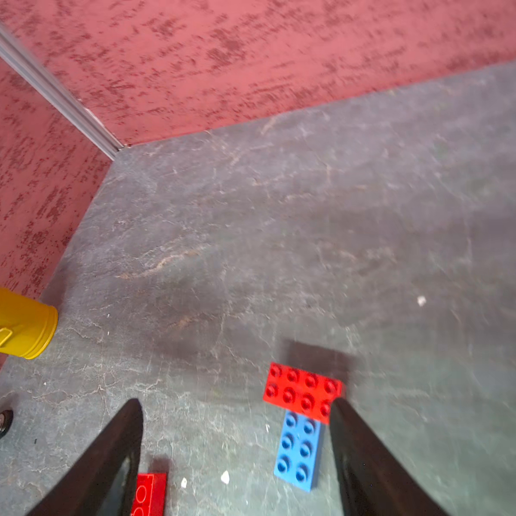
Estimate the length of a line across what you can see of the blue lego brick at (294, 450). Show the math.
Actual size ≈ 3.2 cm
Edge pixels: (278, 447), (318, 455)
Size in the image = sqrt((318 - 278)^2 + (455 - 447)^2) = 41 px
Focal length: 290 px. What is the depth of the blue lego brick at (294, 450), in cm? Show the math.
Depth = focal length * actual size / size in the image = 290 * 3.2 / 41 = 22.6 cm
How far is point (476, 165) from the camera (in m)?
0.293
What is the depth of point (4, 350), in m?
0.467
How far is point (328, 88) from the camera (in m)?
0.434
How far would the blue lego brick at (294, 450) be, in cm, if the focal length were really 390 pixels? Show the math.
Depth = focal length * actual size / size in the image = 390 * 3.2 / 41 = 30.4 cm
